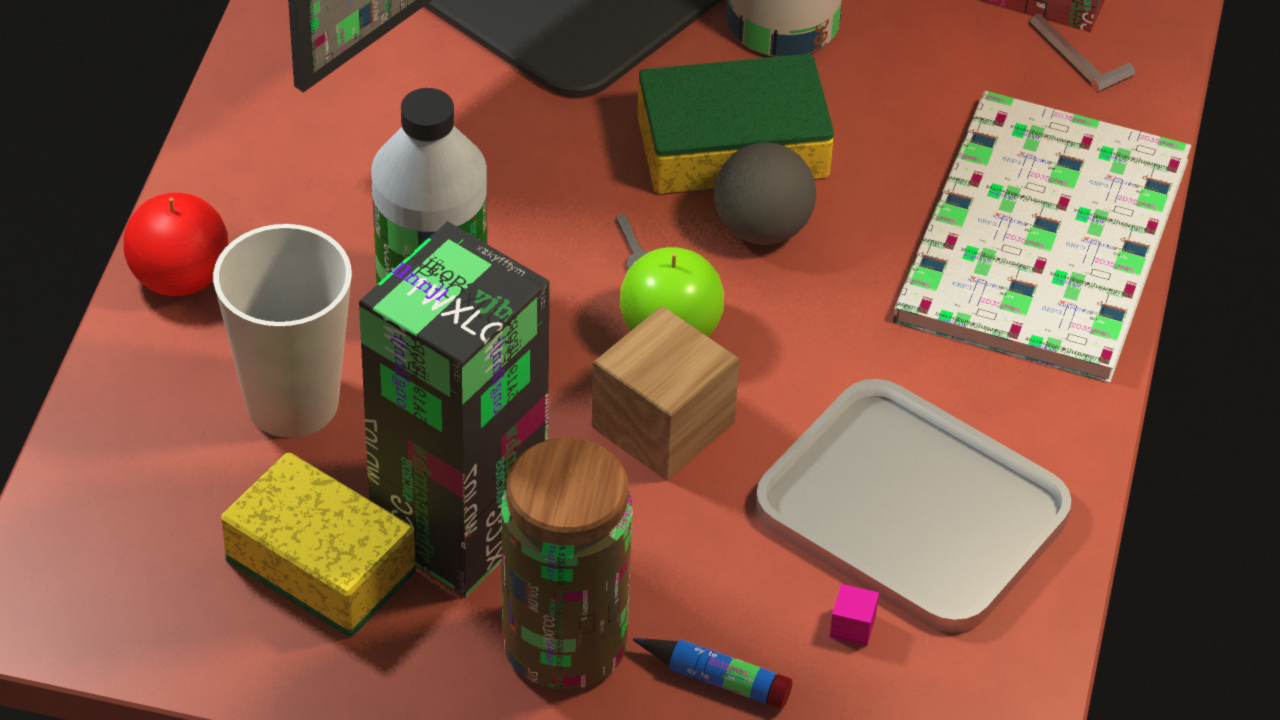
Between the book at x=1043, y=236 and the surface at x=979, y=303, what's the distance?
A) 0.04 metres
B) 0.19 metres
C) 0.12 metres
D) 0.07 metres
D
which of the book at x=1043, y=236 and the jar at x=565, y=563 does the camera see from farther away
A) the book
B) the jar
A
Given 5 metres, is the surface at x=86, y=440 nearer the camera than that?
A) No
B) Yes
B
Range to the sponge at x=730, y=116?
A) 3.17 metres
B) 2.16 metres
B
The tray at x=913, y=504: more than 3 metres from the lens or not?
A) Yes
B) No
B
